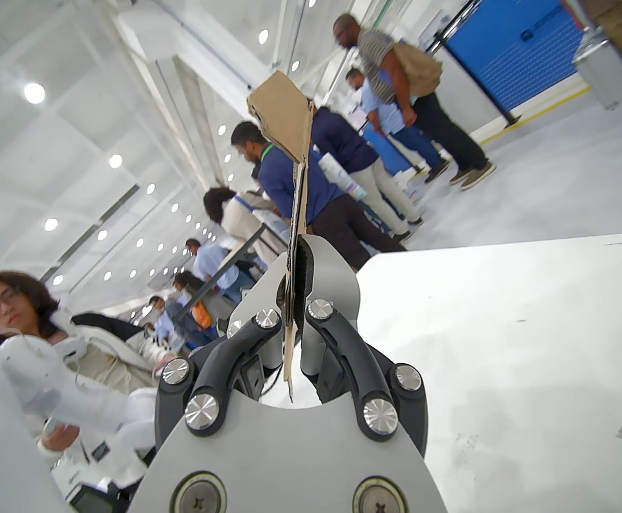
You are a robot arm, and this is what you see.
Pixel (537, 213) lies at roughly 138.0 cm from the camera.
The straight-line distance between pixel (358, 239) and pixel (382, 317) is 113.0 cm.
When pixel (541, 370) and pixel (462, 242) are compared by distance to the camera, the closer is pixel (541, 370).
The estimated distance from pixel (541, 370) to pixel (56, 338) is 116.3 cm.
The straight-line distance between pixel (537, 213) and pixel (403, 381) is 187.2 cm.
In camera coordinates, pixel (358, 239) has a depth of 165.8 cm.
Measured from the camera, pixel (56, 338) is 70.8 cm away.
